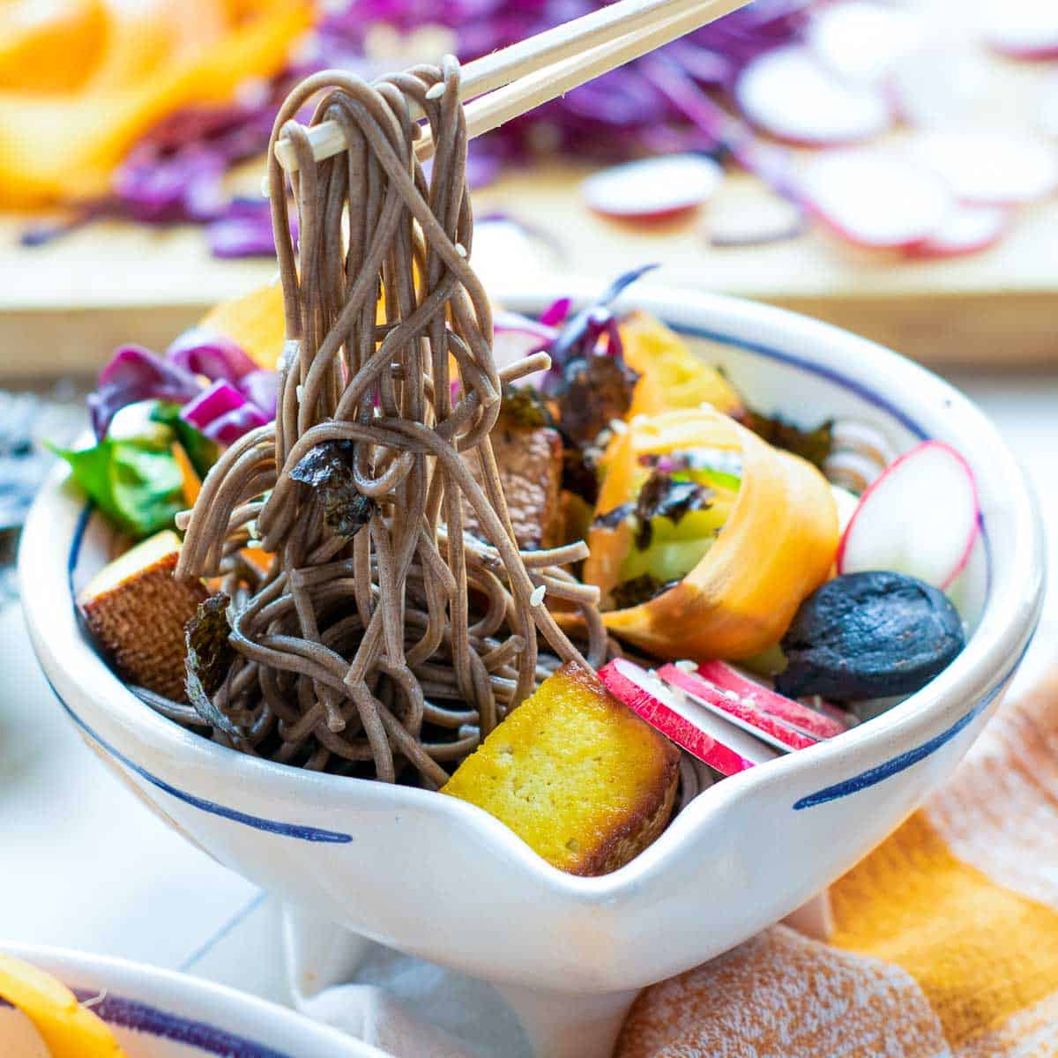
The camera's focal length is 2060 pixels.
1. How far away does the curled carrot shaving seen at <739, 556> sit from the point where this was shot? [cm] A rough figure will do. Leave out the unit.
38
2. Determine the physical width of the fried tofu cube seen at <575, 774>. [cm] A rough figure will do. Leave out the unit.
3
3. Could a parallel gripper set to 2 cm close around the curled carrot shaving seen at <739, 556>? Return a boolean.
False
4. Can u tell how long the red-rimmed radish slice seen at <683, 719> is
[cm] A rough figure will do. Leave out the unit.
3
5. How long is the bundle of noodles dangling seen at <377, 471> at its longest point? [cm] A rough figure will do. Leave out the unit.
12
